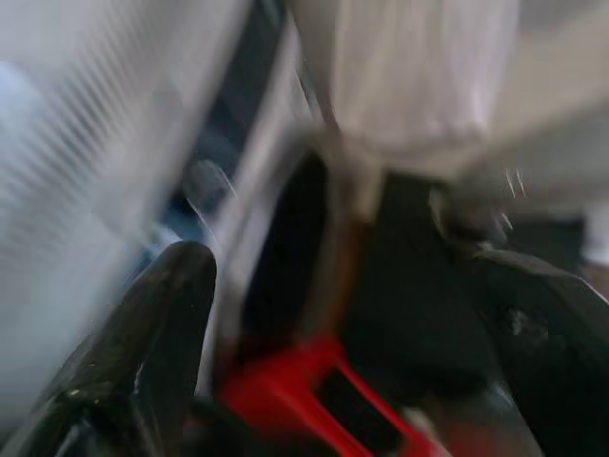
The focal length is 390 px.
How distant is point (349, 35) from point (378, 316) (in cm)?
61.5

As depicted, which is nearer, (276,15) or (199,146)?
(199,146)

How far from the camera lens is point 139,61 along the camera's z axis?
9.27 inches

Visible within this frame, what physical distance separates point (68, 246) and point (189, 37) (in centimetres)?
17.8

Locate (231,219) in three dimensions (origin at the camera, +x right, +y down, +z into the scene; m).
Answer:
(-0.080, -0.008, 0.417)

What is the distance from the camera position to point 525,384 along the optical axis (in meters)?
0.075

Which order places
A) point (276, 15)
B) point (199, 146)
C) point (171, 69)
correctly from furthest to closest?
point (276, 15) → point (199, 146) → point (171, 69)

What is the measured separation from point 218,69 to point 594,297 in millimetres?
367

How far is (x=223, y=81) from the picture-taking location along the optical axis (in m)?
0.382

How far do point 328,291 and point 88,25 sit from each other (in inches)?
26.03

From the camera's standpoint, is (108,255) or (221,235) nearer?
(108,255)

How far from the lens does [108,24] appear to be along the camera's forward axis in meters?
0.205

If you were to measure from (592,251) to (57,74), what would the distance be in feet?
3.596

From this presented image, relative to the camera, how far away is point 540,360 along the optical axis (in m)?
0.072

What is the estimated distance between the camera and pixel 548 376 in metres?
0.070

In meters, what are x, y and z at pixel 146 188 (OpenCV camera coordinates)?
(-0.121, -0.029, 0.291)

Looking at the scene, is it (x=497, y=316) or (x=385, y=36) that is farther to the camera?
(x=385, y=36)

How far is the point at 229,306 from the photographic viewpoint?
42.9 centimetres

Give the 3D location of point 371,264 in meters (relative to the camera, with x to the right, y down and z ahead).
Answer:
(0.159, 0.090, 0.952)

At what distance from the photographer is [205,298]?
0.091 metres

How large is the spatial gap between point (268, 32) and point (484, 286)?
1.461ft

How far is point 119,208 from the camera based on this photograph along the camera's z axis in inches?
10.18

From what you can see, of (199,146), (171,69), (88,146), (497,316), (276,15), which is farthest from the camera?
(276,15)
